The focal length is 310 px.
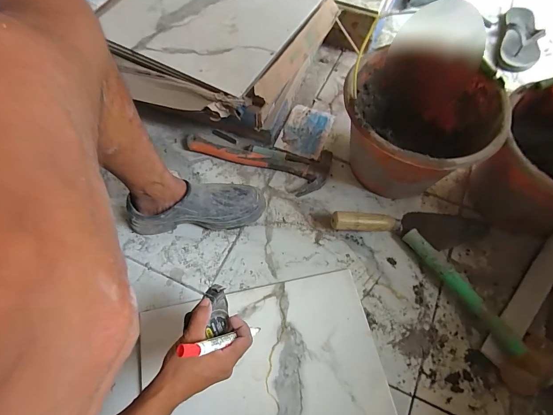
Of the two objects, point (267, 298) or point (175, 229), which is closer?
point (267, 298)

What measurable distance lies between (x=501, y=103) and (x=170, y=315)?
692mm

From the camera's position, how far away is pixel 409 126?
736mm

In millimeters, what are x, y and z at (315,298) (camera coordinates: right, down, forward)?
(72, 172, 571)

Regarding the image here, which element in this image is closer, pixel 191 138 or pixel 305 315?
pixel 305 315

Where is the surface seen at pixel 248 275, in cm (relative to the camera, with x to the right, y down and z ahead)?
(-5.6, 13.5, 60.1)

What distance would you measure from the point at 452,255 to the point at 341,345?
301mm

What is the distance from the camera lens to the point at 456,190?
727 millimetres

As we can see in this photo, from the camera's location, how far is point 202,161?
0.728 meters

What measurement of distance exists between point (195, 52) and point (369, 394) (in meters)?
0.734

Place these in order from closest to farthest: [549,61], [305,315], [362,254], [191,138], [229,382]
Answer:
[229,382] → [305,315] → [362,254] → [191,138] → [549,61]

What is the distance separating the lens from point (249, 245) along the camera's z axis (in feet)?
2.069

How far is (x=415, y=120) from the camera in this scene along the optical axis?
72.5 cm

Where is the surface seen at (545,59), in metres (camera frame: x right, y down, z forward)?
(0.778, -0.427, 0.937)

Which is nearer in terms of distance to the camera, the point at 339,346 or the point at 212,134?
the point at 339,346

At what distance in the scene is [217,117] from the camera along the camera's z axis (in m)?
0.620

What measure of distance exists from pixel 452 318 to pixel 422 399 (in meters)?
0.157

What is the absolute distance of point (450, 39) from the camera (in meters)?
0.604

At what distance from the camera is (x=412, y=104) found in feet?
2.360

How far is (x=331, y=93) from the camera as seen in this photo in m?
0.835

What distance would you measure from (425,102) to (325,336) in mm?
544

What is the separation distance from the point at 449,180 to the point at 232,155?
1.635ft

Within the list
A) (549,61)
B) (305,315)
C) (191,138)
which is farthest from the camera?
(549,61)
